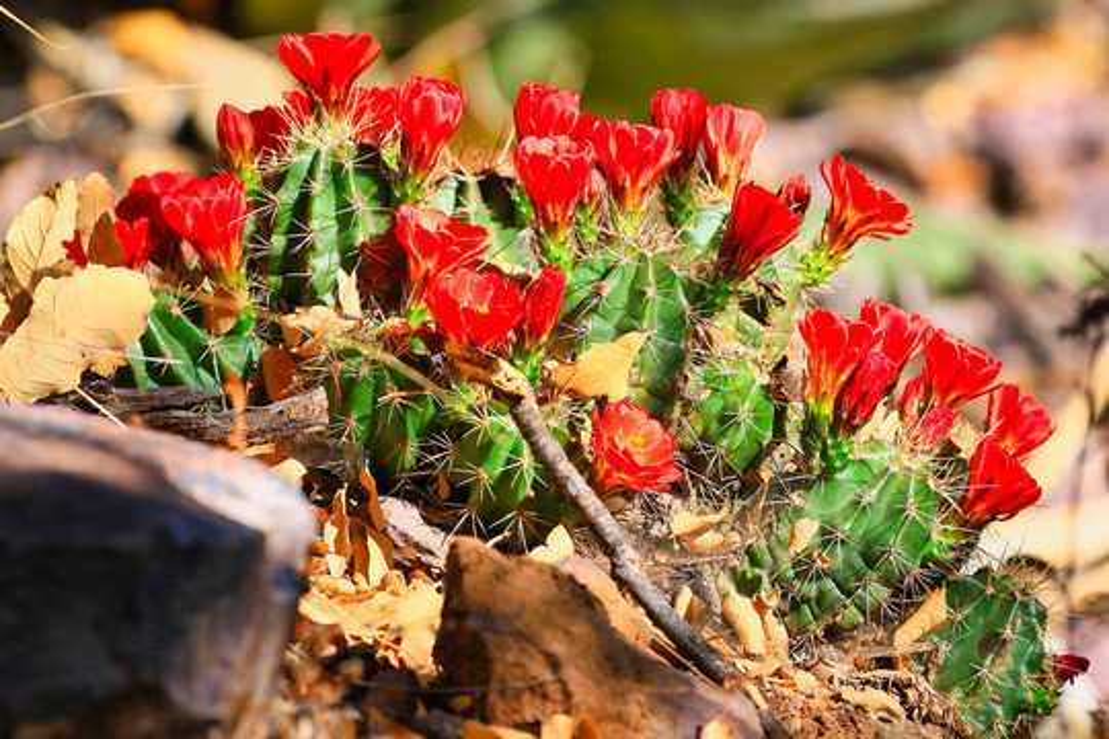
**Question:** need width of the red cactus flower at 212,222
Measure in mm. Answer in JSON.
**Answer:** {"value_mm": 30}

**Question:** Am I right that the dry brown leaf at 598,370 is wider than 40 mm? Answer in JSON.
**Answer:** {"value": false}

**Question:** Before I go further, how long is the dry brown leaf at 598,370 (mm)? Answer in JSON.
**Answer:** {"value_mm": 42}

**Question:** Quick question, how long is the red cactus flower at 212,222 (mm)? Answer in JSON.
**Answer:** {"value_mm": 48}

